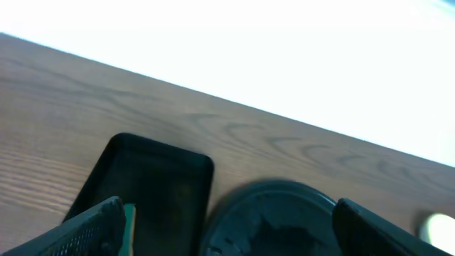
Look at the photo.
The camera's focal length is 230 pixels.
**you're the gripper. is the smaller rectangular black tray located at [147, 171] less than 0.23m from your fingertips?**
nope

